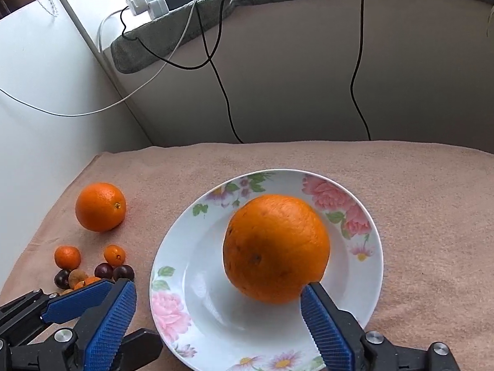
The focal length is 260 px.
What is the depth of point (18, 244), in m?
0.37
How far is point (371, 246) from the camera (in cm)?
15.3
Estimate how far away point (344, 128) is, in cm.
37.6
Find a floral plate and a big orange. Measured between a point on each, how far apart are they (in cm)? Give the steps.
Floral plate: pixel (373, 270), depth ≈ 14.2 cm
Big orange: pixel (275, 248), depth ≈ 14.6 cm
Offset in the image plane ≈ 7.0 cm
Depth offset = 14.6 - 14.2 = 0.4 cm
Distance = √(offset in the image plane² + depth offset²) = √(7.0² + 0.4²) = 7.0 cm
